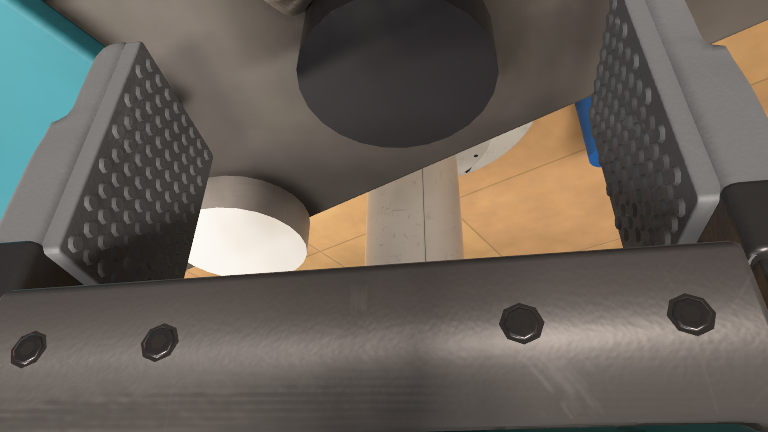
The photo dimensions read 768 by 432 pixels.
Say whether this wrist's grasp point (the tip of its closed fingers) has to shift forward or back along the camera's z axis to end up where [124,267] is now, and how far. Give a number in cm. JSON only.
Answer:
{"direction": "back", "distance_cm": 2.1}

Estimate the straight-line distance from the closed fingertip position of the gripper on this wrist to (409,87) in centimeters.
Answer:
2.2

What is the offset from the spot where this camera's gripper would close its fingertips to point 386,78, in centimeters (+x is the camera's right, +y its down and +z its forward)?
(0.2, -0.5, 1.8)

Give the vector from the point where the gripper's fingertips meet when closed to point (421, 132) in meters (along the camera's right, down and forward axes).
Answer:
(0.012, 0.006, 0.035)

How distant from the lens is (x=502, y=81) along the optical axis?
16.5cm

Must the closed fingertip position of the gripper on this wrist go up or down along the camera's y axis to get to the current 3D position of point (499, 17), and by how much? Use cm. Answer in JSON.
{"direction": "up", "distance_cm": 2.1}

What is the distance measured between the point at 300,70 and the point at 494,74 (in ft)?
0.163

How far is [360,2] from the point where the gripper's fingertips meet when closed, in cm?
1.8

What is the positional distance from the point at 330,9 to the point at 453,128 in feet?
0.164

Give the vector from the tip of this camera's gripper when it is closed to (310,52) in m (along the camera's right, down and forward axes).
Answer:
(-0.017, -0.010, 0.012)

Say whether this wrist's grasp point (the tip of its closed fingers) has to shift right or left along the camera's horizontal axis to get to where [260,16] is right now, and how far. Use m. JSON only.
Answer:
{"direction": "left", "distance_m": 0.031}

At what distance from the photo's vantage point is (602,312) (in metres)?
0.062

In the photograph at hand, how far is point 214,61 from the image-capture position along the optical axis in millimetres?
160

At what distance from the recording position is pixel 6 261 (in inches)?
3.44

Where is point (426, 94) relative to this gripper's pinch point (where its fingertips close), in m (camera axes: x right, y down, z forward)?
(0.012, -0.002, 0.023)

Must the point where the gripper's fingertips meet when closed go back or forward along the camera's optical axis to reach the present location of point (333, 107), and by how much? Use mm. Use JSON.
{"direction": "forward", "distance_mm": 27}

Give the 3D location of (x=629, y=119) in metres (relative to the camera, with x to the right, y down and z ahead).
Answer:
(0.044, -0.017, 0.102)

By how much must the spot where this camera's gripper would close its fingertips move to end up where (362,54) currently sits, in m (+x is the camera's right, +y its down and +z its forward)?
(-0.004, -0.009, 0.012)

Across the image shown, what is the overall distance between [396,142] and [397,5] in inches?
1.82

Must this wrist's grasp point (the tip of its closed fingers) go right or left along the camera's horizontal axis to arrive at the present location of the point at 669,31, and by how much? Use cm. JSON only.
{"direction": "right", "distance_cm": 4.8}
